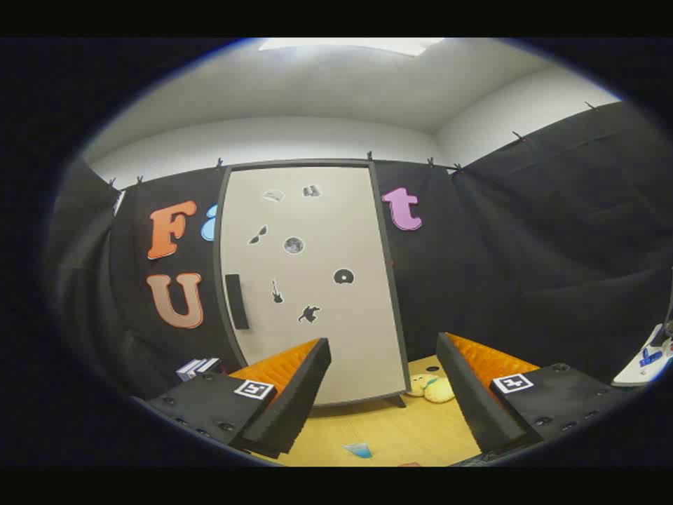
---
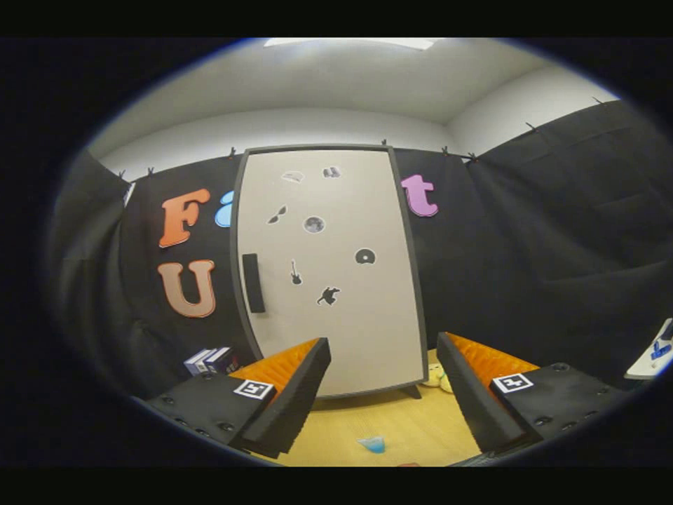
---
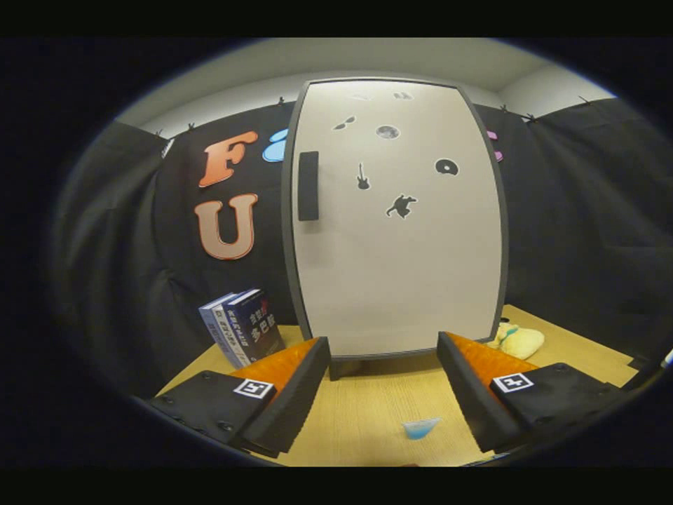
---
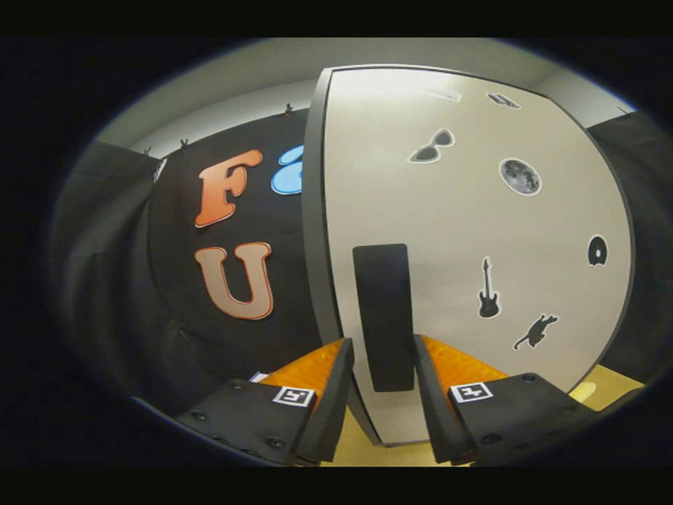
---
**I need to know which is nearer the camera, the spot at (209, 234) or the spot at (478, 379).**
The spot at (478, 379).

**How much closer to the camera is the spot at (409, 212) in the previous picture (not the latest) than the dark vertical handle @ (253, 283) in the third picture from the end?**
4.6 inches.

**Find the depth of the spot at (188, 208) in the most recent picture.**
28.1 inches.

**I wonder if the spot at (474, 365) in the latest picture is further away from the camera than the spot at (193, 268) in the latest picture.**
No.

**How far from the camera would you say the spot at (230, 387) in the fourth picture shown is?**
2.9 inches.

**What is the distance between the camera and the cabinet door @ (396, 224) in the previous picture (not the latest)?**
13.6 inches.

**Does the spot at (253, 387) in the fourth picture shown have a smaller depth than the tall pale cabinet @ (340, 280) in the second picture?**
Yes.

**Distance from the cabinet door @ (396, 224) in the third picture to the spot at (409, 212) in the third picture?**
1.2 inches.

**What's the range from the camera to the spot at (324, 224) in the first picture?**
20.3 inches.

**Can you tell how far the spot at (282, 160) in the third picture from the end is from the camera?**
20.5 inches.

